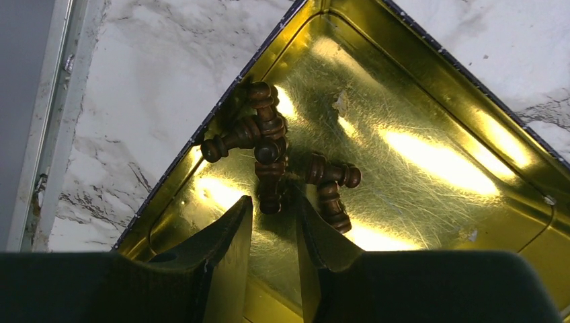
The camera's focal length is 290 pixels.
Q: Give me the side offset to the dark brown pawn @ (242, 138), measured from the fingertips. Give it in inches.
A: left: 0.5 in
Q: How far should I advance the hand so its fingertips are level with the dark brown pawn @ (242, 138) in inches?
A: 0.6 in
